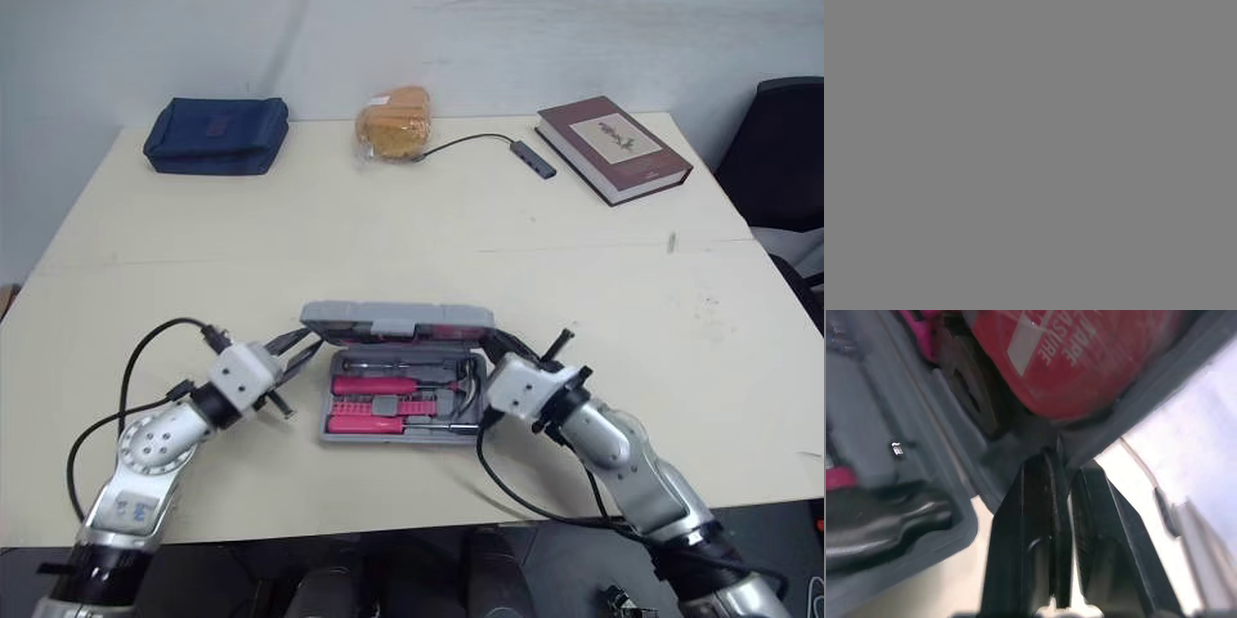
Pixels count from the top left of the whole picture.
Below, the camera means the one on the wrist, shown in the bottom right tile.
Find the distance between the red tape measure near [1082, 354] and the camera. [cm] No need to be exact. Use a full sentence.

The red tape measure near [1082, 354] lies at roughly 6 cm from the camera.

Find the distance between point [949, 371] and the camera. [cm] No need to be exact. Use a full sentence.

Point [949, 371] lies at roughly 11 cm from the camera.

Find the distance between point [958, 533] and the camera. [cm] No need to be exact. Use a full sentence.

Point [958, 533] lies at roughly 10 cm from the camera.

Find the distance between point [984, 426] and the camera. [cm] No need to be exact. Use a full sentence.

Point [984, 426] lies at roughly 11 cm from the camera.

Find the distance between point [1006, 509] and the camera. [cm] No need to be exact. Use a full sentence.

Point [1006, 509] lies at roughly 7 cm from the camera.

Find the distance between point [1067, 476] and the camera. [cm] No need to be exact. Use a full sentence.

Point [1067, 476] lies at roughly 8 cm from the camera.

